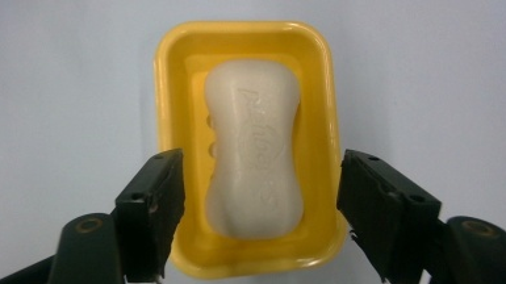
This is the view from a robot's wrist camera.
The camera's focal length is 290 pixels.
The real-world width of the white soap bar at [251, 91] is close to 1.6 inches.
Physically, the white soap bar at [251, 91] is about 3.5 inches in length.
The camera sees the yellow soap dish at [200, 44] at a depth of 6.0 inches.
